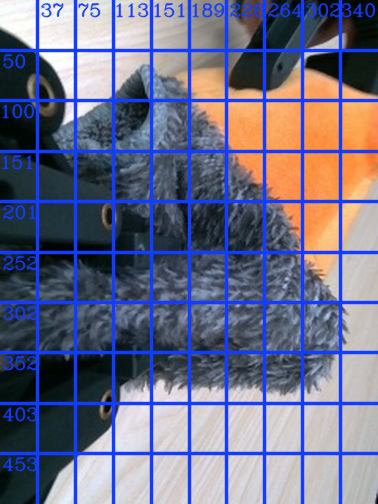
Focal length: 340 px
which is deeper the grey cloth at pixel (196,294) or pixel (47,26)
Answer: That would be pixel (47,26).
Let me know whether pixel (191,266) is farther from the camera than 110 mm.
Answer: No.
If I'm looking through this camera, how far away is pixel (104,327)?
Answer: The depth is 72 mm.
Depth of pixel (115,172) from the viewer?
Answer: That's 86 mm.
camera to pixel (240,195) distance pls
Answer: 92 mm.
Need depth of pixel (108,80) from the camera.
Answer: Close to 198 mm.
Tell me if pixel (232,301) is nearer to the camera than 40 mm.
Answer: No.
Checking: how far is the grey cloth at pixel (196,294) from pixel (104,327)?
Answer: They're about 22 mm apart.
